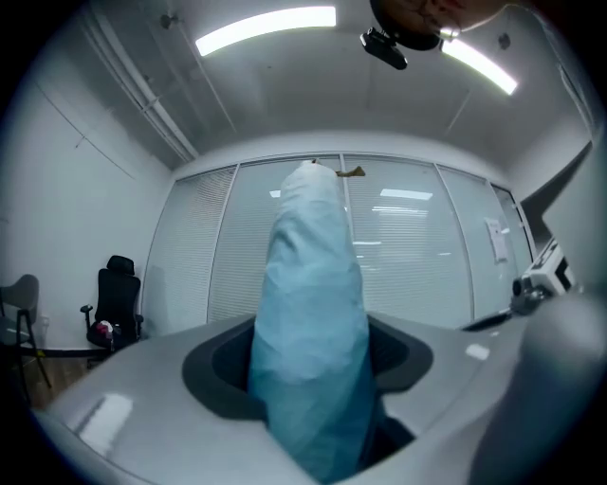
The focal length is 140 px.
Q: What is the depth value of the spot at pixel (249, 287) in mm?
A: 953 mm.
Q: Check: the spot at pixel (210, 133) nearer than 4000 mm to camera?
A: Yep.
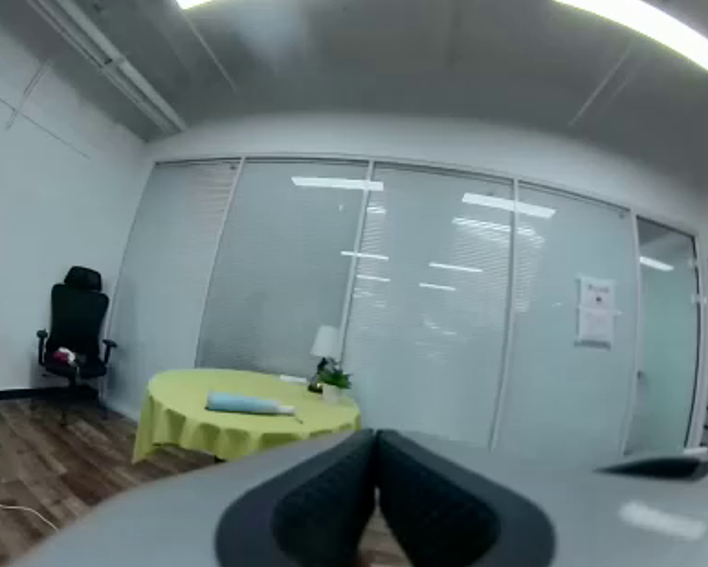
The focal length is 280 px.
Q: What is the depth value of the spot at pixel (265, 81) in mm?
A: 2327 mm.
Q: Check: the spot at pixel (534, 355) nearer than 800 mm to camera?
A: Nope.
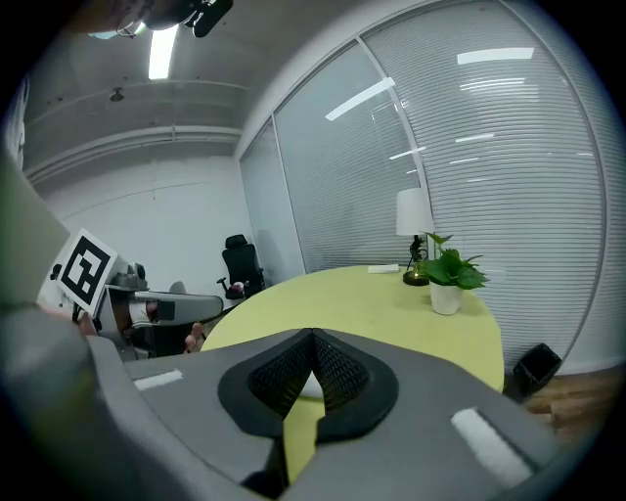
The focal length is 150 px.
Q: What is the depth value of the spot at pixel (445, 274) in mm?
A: 283 mm.
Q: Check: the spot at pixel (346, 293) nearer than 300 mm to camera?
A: Nope.
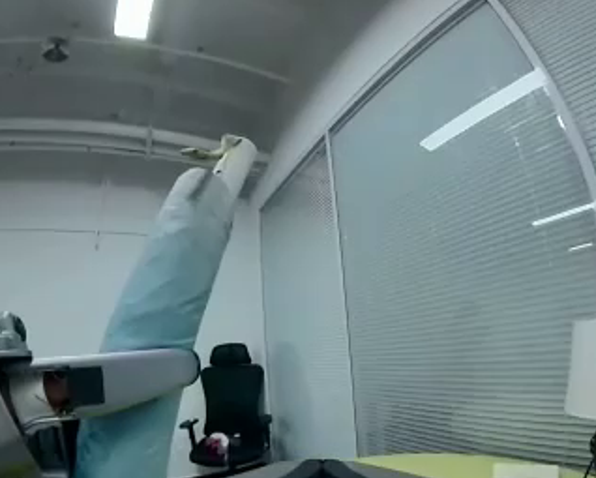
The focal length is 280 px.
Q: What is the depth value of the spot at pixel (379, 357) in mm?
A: 1085 mm.
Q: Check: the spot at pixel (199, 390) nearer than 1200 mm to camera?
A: Nope.
